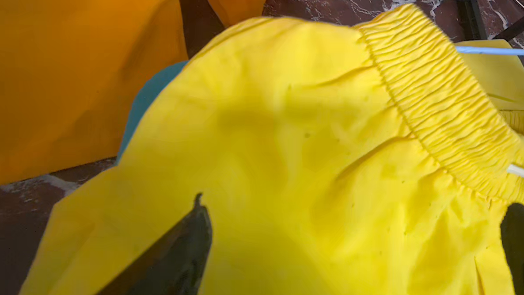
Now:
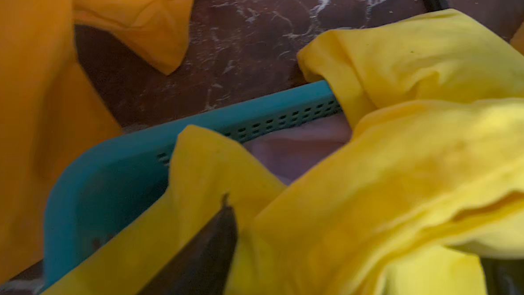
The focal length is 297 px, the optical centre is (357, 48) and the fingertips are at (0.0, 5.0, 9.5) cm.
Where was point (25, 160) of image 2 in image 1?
[117, 61]
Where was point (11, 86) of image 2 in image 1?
out of view
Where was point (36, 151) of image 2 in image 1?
[128, 57]
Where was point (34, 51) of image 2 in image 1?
out of view
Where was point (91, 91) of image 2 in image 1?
[180, 26]
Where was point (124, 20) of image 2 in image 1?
out of view
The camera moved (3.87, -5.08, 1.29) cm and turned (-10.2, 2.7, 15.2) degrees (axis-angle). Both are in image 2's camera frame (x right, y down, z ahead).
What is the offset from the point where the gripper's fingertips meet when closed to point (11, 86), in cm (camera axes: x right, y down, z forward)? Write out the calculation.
Same point in image 1: out of view, so can't triangulate
Depth ≈ 18.7 cm
Right of the camera ≈ -21.9 cm
Down from the camera ≈ 2.2 cm
Offset = (right, down, depth) - fingertips = (-21.9, 2.2, 18.7) - (0.0, 5.0, 9.5) = (-21.9, -2.8, 9.2) cm
Between the fingers? no
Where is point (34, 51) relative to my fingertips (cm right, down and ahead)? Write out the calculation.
Same point in image 1: out of view, so can't triangulate
Depth ≈ 19.0 cm
Right of the camera = (x - centre x) · depth / focal length = (34 - 357) · 19.0 / 297 = -20.7 cm
Down from the camera = (y - centre y) · depth / focal length = (51 - 48) · 19.0 / 297 = 0.2 cm
Offset = (right, down, depth) - fingertips = (-20.7, 0.2, 19.0) - (0.0, 5.0, 9.5) = (-20.7, -4.8, 9.5) cm
Between the fingers? no
